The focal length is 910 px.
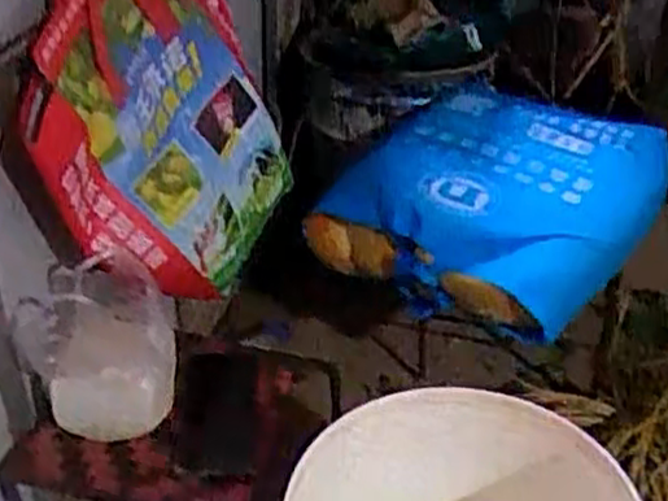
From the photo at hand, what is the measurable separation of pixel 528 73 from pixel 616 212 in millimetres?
391

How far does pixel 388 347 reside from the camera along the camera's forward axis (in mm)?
1274

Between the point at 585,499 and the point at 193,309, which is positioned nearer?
the point at 585,499

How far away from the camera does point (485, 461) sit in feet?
2.597

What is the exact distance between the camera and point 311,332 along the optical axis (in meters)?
1.298

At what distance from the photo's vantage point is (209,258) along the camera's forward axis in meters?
0.860

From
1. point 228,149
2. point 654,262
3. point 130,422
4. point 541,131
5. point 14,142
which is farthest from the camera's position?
point 654,262

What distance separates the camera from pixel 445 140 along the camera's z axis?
3.604ft

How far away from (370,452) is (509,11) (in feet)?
2.102

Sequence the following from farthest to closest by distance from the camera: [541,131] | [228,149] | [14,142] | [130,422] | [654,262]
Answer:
[654,262] > [541,131] > [228,149] > [130,422] > [14,142]

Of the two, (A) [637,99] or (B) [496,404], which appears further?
(A) [637,99]

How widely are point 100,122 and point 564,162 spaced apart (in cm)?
56.3

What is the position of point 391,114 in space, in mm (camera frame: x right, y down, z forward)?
(78, -186, 1252)

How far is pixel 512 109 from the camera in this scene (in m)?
1.131

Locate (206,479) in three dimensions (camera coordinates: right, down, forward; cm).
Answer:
(-11.0, 19.8, 78.4)

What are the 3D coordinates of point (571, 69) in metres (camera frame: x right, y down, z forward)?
(0.328, -0.250, 1.268)

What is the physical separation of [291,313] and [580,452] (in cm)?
59.9

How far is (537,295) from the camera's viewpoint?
37.67 inches

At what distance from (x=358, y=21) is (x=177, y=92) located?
458mm

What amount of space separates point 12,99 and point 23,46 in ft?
0.136

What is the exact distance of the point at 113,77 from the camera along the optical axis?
2.520ft

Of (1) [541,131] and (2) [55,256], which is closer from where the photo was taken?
(2) [55,256]

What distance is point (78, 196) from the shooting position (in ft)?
2.459
